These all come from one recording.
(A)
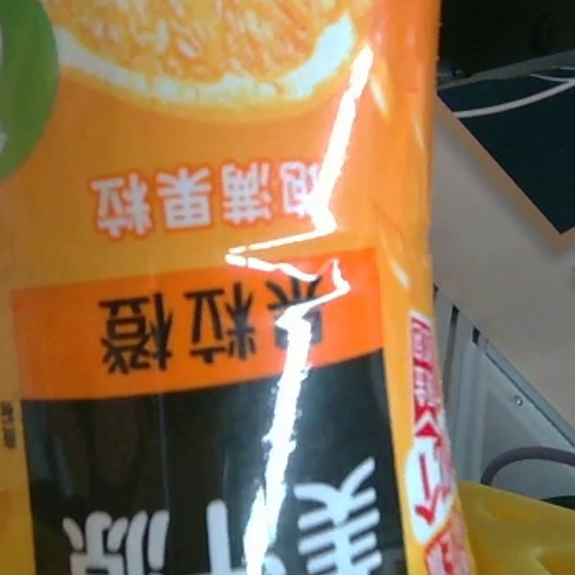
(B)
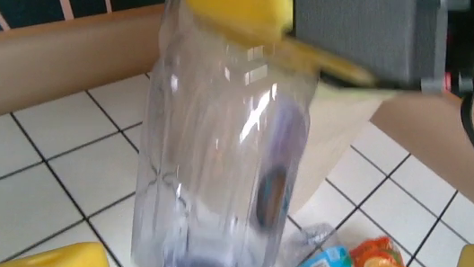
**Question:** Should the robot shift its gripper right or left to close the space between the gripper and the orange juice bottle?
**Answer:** right

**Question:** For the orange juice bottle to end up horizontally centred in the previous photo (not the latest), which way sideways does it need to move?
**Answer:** right

